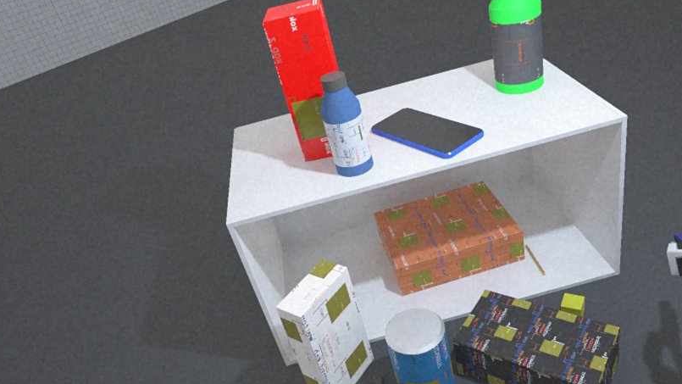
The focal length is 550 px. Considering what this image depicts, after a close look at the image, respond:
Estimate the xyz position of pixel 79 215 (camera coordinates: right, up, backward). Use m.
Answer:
(-0.641, -0.058, -1.374)

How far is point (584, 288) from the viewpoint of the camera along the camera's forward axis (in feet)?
2.637

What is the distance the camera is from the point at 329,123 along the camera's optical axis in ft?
2.200

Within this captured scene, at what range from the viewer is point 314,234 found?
105.1 cm

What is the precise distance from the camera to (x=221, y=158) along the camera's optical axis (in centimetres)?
146.3

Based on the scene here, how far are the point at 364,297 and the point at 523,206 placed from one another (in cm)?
33.8

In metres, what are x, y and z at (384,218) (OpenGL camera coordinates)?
(0.075, -0.046, -0.957)

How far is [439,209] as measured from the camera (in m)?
0.941

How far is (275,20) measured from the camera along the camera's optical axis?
2.178ft

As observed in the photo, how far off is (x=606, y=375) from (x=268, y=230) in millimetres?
553

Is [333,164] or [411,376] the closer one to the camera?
[411,376]

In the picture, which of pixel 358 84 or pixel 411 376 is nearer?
pixel 411 376

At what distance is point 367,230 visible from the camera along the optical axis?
1.038 metres

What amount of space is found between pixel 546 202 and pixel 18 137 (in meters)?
1.824

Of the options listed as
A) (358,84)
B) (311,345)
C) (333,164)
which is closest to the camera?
(311,345)

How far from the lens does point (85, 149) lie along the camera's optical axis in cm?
173.9

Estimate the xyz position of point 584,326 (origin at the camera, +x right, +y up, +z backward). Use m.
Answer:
(0.298, -0.165, -0.671)

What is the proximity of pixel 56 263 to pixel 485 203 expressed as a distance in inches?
35.91

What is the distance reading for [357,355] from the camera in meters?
0.753

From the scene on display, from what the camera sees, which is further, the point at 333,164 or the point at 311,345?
the point at 333,164

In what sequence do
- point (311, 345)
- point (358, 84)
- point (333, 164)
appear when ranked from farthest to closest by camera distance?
1. point (358, 84)
2. point (333, 164)
3. point (311, 345)

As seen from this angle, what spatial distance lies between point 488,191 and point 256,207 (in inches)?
17.43

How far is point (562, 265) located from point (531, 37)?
0.347 meters
